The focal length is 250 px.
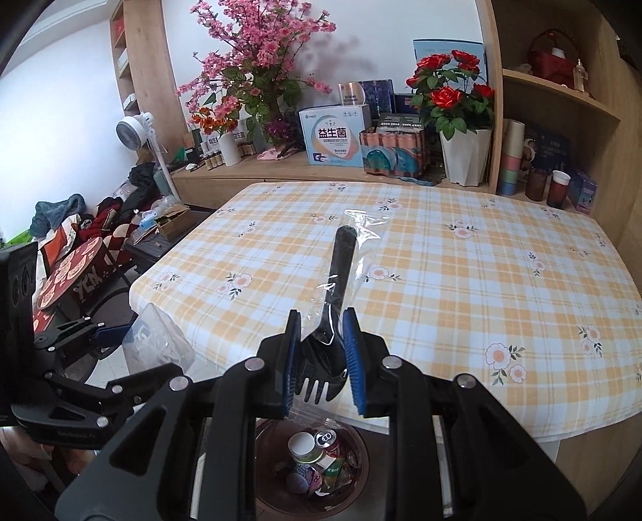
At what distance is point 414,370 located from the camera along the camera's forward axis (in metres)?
0.073

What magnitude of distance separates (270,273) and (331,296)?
322 millimetres

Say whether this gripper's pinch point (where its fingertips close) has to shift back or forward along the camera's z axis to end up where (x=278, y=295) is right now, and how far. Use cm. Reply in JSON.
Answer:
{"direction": "forward", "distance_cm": 26.2}

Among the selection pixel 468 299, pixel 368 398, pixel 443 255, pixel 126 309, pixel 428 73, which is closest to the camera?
pixel 368 398

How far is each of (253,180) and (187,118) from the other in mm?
1324

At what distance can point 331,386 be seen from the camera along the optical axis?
11.4 centimetres

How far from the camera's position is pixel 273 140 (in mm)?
1183

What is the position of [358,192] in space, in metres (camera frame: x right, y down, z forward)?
(0.099, -0.171, 0.639)

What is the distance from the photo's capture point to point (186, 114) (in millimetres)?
1637

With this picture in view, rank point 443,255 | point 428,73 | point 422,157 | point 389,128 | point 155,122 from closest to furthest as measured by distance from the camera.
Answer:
point 443,255
point 428,73
point 422,157
point 389,128
point 155,122

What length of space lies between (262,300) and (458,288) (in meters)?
0.310

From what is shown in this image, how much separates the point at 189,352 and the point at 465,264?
0.410 metres

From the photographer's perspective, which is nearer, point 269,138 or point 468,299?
point 468,299

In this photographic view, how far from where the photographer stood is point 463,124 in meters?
0.480

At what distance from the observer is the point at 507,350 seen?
238 mm

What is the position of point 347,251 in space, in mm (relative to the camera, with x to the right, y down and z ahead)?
(15, -3, 147)

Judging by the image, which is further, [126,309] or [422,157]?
[126,309]

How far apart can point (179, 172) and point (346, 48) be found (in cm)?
142.7

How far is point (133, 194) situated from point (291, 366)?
204.0 cm

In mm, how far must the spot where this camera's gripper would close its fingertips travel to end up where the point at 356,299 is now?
237

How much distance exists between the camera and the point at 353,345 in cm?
8.9

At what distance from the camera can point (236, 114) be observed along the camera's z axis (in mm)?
1052

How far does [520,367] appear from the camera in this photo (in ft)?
0.699

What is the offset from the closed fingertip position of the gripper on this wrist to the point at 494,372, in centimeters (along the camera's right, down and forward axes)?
(21.1, 10.5, 9.3)

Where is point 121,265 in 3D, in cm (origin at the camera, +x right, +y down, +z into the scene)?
(-148.6, 6.8, 139.3)

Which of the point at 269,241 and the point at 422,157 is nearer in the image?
the point at 269,241

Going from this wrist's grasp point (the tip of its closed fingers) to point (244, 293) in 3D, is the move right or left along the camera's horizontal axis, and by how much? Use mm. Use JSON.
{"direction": "left", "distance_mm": 132}
